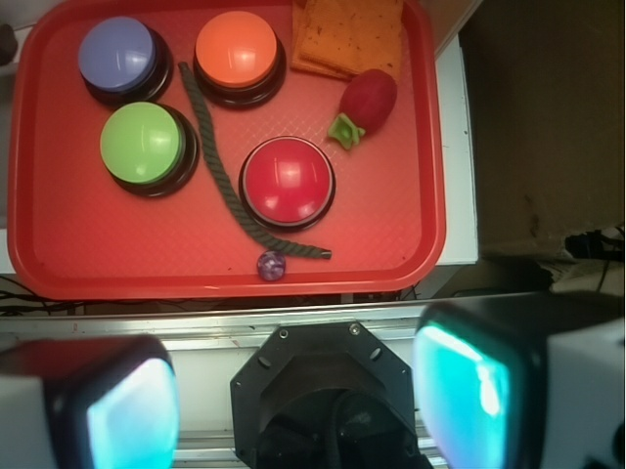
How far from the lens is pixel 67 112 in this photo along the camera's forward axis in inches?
11.63

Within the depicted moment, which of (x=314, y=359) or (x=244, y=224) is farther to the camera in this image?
(x=244, y=224)

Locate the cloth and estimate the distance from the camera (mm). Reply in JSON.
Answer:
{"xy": [348, 34], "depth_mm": 297}

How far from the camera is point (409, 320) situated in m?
0.29

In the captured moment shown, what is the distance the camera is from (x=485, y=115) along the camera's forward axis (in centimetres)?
33.9

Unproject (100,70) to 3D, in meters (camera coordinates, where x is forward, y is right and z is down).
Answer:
(0.266, -0.172, -0.147)

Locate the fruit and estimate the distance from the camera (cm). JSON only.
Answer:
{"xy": [370, 101], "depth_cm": 26.9}

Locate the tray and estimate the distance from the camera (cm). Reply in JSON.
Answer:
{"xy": [117, 265], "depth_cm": 29.1}

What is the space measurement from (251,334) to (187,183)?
0.15 meters

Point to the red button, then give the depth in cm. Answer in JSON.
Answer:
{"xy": [287, 180], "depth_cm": 26.7}

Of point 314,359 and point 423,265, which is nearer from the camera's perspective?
point 314,359

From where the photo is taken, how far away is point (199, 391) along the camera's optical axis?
0.29m

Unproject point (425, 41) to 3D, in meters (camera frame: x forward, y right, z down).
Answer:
(0.299, 0.124, -0.191)

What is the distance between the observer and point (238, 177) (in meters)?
0.30

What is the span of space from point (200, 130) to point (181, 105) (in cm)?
3.2

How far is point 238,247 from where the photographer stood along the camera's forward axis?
11.70 inches

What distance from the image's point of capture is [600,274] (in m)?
0.28

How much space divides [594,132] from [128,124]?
38.2 cm

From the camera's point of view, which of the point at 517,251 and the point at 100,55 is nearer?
the point at 100,55

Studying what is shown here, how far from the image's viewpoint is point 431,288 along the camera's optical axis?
33.5 centimetres

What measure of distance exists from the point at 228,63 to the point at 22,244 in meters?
0.25
